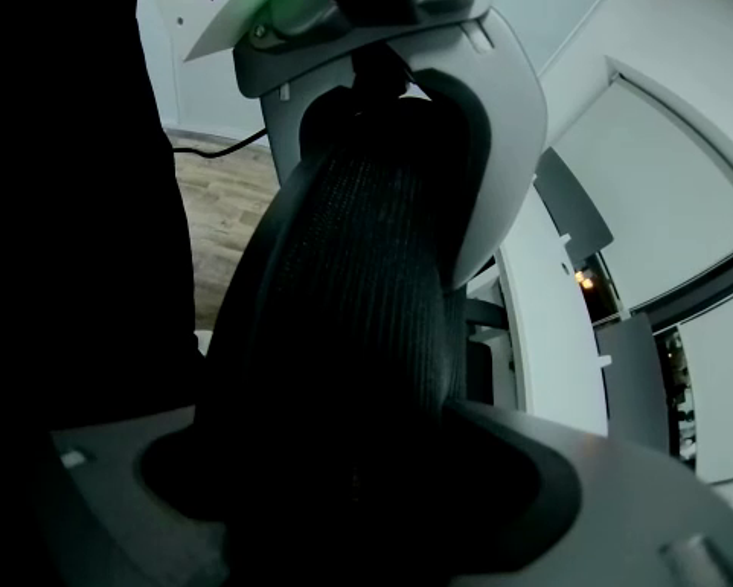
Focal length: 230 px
> Does pixel [561, 235] lie farther from the camera than pixel [492, 131]?
Yes.
> Which object lies further away from the lens, pixel [241, 197] or pixel [214, 290]?
Pixel [241, 197].
> Quick one: depth of pixel [233, 186]? Roughly is fine.
1.3 metres.
